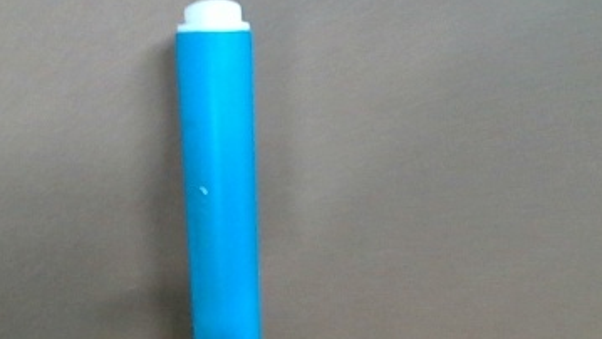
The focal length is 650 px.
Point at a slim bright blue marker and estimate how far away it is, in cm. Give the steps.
Location: (213, 42)
Edges: (192, 287), (259, 285)
Size in pixels = sqrt((259 - 192)^2 + (287 - 285)^2) = 67 px
True size: about 1.4 cm
Depth = focal length * true size / size in pixels = 650 * 1.4 / 67 = 13.6 cm
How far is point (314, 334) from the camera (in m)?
0.177
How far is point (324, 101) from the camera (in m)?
0.163
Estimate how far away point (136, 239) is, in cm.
16.3
